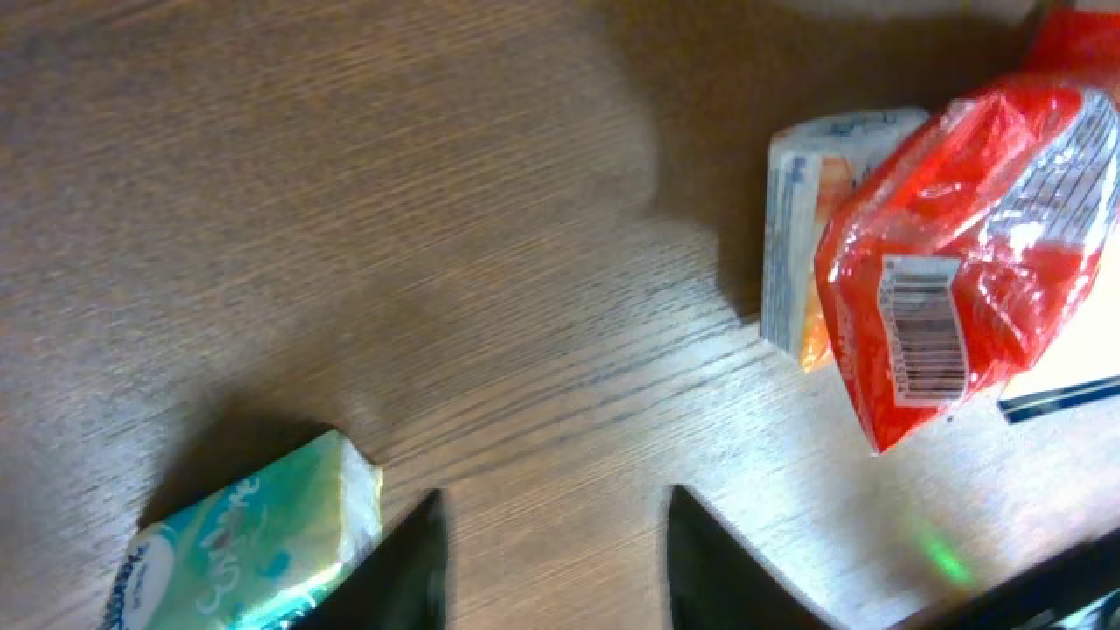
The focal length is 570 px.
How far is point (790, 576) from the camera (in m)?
0.309
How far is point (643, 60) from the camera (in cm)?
15.5
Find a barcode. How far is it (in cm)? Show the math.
Pixel: (916, 286)
Edges: (916, 257), (929, 405)
Size in the image = √((929 - 916)² + (405 - 257)²) = 149 px
Physical size ≈ 4.2 cm
Distance = focal length · physical size / size in the image = 570 · 4.2 / 149 = 16.1 cm
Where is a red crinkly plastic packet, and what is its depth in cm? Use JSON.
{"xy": [958, 252], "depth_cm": 16.1}
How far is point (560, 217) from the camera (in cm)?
17.0
